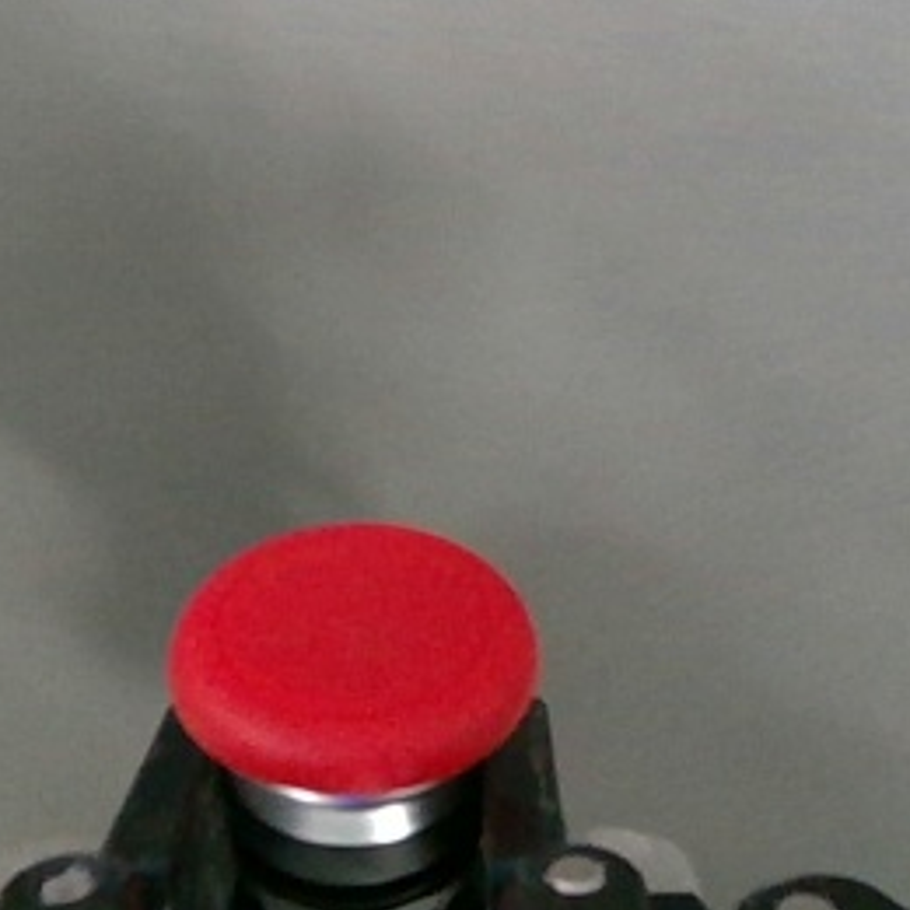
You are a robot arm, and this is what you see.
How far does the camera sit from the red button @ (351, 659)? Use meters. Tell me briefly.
About 0.136m.

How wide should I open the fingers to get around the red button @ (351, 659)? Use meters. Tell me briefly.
0.038m

